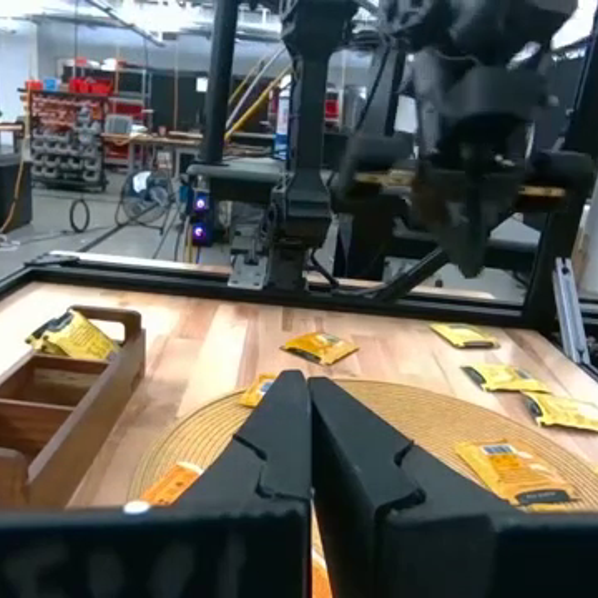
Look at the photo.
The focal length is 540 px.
What distance along the pointing axis separates the jaws from the wooden box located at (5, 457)?
Options: 6.1 in | 3.5 in | 1.1 in | 2.0 in
6.1 in
Does the wooden box lie on the left-hand or right-hand side of the gripper?
Options: right | left
left
Do the fingers need to come up or go down in the wrist cam's view to aim at the wooden box?
Options: down | up
down
